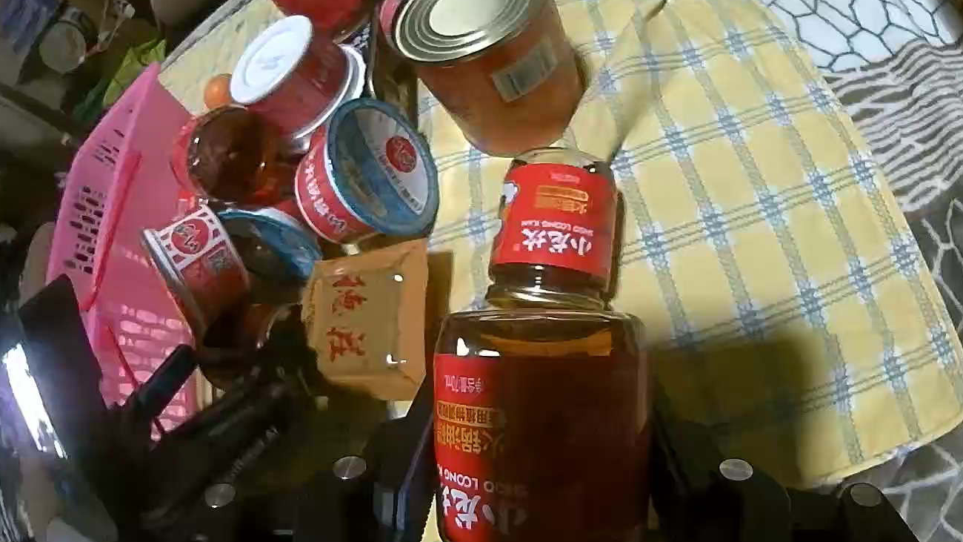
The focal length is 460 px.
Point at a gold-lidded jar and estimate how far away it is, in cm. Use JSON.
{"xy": [541, 427], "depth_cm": 7.7}
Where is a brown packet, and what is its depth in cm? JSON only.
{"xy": [364, 303], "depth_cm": 20.1}
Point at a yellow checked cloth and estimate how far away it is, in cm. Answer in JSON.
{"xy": [780, 287], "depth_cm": 17.8}
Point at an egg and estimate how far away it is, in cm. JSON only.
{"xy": [216, 93], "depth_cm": 30.3}
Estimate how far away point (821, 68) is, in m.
0.201
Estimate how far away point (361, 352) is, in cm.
19.2
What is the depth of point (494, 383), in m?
0.079
